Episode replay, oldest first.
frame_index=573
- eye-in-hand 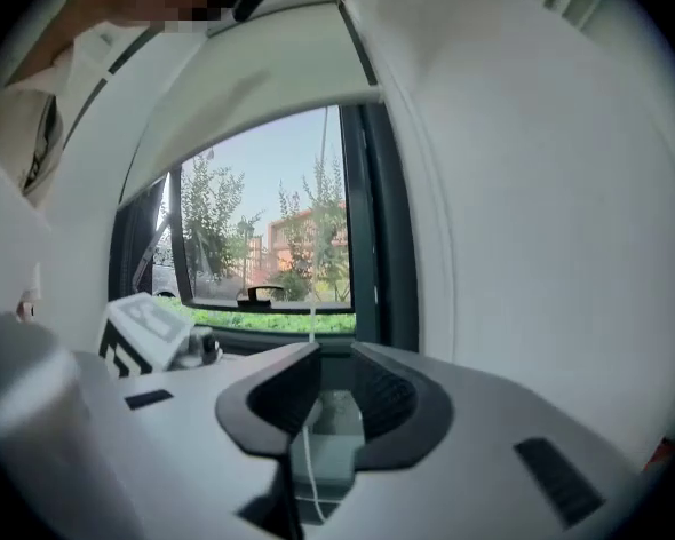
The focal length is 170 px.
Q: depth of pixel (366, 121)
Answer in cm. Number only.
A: 25.3
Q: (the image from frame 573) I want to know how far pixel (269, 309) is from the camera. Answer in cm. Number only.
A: 52.1
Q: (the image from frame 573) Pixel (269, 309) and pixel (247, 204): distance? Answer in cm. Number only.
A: 34.3
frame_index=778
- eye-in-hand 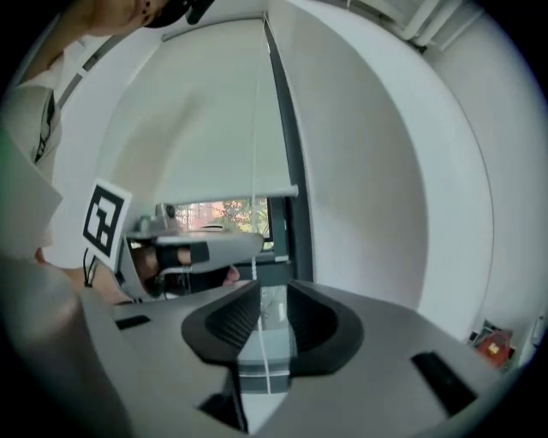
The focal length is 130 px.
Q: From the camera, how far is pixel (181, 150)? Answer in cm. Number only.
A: 25.8
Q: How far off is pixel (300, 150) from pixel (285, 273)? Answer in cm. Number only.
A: 30.9
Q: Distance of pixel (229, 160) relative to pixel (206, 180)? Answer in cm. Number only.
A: 6.7
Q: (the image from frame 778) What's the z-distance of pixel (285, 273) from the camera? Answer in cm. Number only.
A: 32.1
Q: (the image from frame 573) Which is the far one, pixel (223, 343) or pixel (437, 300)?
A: pixel (223, 343)
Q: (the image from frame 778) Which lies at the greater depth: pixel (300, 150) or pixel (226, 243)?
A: pixel (300, 150)
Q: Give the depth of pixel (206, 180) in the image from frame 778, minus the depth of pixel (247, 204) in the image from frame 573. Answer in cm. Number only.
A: -23.6
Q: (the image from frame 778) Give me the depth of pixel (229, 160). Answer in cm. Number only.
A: 26.1
